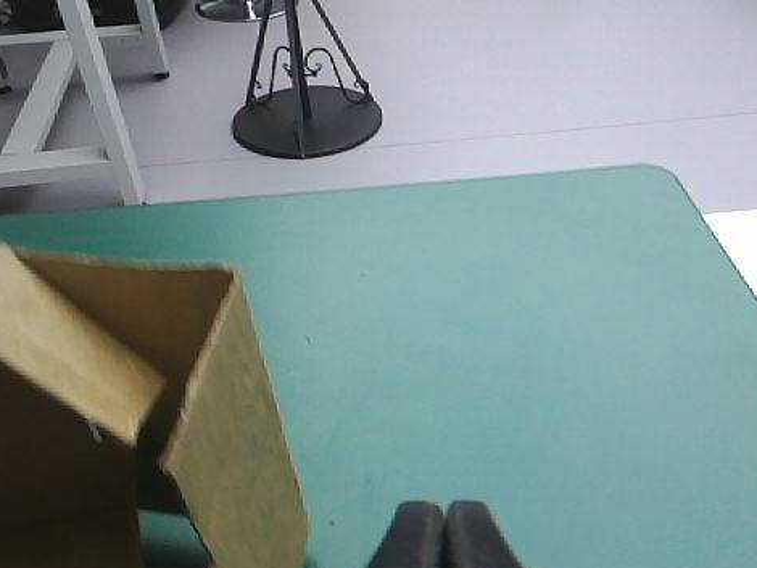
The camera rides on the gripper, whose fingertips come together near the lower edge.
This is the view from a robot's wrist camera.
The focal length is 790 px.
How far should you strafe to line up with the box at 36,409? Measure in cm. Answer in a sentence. That's 19.4 cm to the left.
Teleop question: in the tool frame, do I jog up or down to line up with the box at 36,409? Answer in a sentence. The gripper should go down.
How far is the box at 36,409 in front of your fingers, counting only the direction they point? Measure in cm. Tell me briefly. About 24.8 cm, forward only.
